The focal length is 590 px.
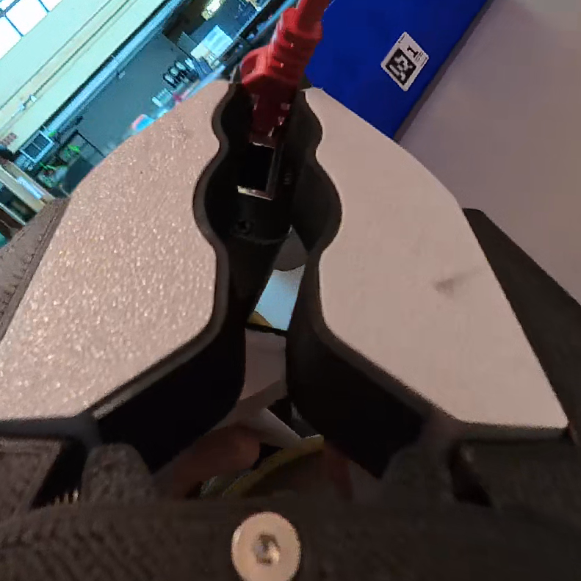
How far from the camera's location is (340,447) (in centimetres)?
8.3

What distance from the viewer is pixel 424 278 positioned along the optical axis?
0.084 meters

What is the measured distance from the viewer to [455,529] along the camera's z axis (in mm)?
59

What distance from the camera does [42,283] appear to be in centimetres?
8.1

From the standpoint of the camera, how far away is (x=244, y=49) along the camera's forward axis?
14.391ft

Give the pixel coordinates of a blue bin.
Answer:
(402, 14)

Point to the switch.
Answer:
(249,204)
